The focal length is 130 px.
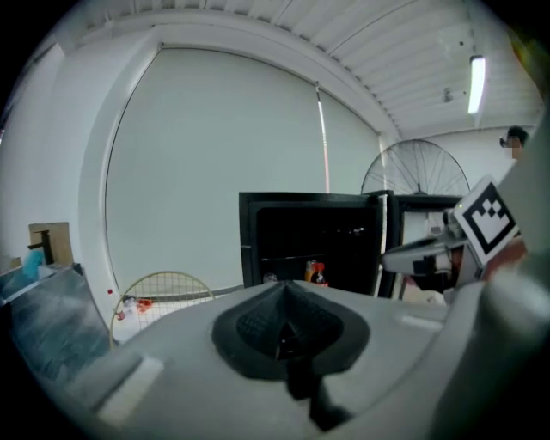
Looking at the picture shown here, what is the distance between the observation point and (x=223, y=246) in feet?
2.735

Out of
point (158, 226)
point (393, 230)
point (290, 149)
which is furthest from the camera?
point (290, 149)

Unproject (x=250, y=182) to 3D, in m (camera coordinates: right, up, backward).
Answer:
(-0.216, 0.252, -0.911)

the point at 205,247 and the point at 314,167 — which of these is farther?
the point at 314,167

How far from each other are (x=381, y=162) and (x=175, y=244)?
4.766ft

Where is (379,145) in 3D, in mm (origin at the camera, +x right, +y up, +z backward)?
(2004, 1457, -2069)

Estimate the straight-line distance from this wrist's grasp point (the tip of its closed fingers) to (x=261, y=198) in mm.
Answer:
195

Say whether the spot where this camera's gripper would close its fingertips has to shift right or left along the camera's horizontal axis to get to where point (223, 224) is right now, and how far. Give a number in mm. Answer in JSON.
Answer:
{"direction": "left", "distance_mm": 388}

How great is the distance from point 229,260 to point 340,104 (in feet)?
7.823

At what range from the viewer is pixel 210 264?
79.6 centimetres

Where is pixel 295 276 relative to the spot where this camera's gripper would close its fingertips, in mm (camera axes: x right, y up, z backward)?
(65, -237, -497)

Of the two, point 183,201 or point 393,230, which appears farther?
point 183,201

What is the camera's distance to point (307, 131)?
45.07 inches

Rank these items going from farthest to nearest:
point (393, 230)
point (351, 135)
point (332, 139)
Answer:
point (351, 135)
point (332, 139)
point (393, 230)

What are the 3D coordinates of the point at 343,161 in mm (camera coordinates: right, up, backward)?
(761, 673, -1424)

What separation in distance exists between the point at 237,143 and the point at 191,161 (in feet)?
1.127

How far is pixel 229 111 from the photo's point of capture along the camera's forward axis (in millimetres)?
792

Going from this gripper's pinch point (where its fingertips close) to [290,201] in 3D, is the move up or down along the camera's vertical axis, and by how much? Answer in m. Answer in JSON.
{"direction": "up", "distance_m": 0.089}

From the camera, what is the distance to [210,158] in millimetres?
769

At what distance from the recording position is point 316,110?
120.6 cm

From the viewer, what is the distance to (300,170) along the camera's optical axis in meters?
1.119

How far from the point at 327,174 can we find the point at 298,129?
545mm

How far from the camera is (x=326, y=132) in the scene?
1.283 metres

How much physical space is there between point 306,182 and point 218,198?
757 millimetres

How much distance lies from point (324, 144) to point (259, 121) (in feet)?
2.404

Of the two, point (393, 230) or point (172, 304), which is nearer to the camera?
point (393, 230)

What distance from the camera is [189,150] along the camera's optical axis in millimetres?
696
